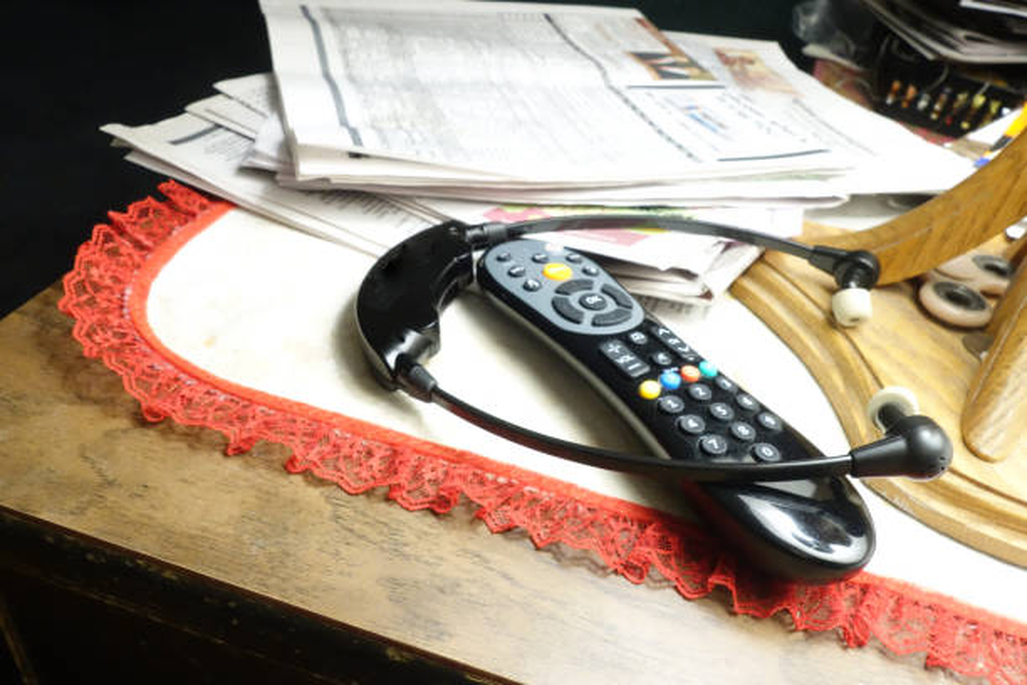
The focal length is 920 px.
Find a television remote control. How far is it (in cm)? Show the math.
Pixel: (683, 412)
Edge pixels: (502, 244), (858, 569)
Size in pixels = √((858 - 502)² + (569 - 244)²) = 482 px
Real size ≈ 17.6 cm
Distance from the camera = focal length × real size / size in pixels = 920 × 17.6 / 482 = 33.6 cm
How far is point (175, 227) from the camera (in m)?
0.429
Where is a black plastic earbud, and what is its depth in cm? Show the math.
Pixel: (903, 447)
Edge pixels: (851, 454), (950, 442)
Size in pixels = √((950 - 851)² + (454 - 442)²) = 100 px
Real size ≈ 3.2 cm
Distance from the camera = focal length × real size / size in pixels = 920 × 3.2 / 100 = 29.4 cm
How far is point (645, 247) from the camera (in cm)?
42.2
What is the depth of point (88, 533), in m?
0.301
